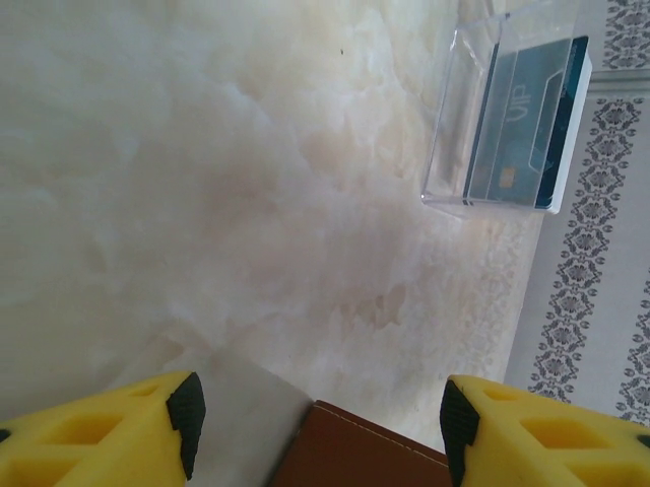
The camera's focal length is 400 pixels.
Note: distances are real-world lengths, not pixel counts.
Q: From pixel (375,472), how far is pixel (102,245)? Tell me briefly.
A: Estimated: 0.121 m.
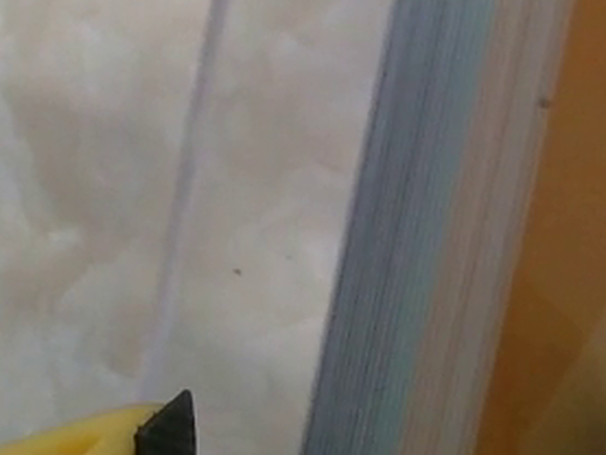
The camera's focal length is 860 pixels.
Q: From pixel (222,149), how far is pixel (305,112)? Tell me briefly.
A: Estimated: 0.026 m.
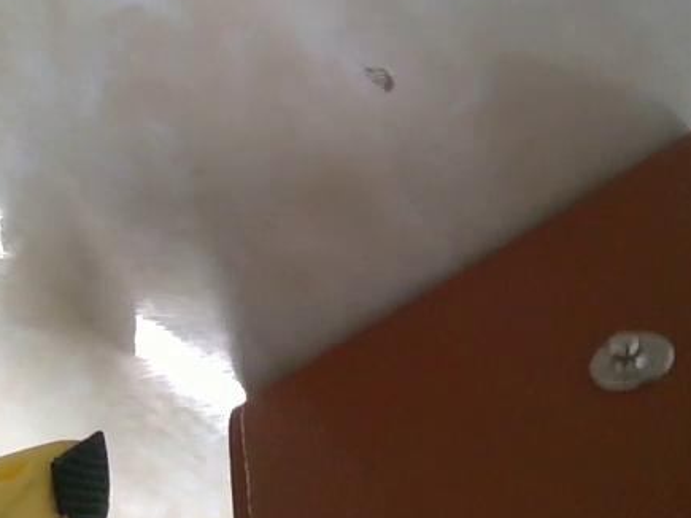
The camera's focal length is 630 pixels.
Q: From pixel (386,331), how far is pixel (172,205)? Tell me briefly.
A: Estimated: 0.045 m.
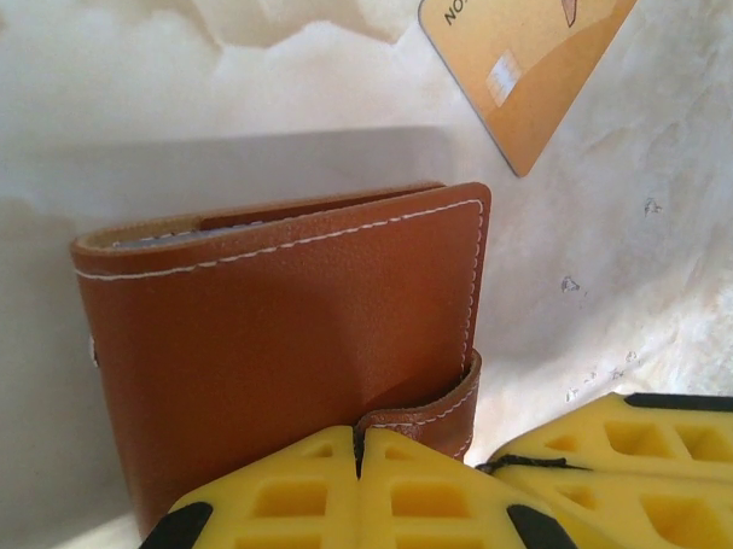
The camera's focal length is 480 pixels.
Q: From pixel (304,253), how far is pixel (278,281)? Tell me briefly.
A: Estimated: 0.006 m.
